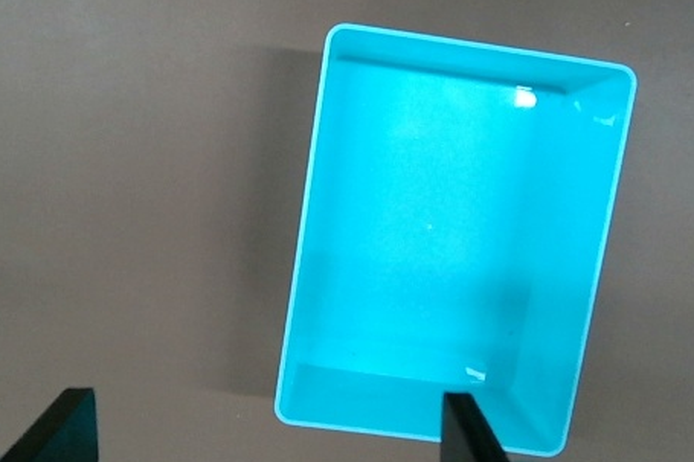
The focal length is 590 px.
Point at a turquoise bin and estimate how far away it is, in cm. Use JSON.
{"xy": [464, 173], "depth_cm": 55.7}
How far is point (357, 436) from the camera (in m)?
0.584
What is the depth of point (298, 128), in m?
0.553
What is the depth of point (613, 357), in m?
0.577
